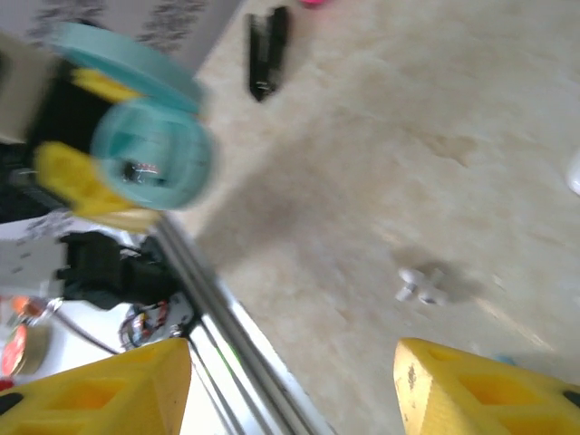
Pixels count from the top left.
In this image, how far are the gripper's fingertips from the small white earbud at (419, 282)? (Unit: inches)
9.5 in
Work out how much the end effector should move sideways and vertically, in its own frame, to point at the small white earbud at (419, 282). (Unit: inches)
right by 4.4 in, then down by 4.3 in
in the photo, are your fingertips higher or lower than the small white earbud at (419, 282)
lower
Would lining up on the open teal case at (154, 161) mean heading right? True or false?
false
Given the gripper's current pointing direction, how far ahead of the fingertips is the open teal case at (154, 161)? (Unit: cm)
6.0 cm
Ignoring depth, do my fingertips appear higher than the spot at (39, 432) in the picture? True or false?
true
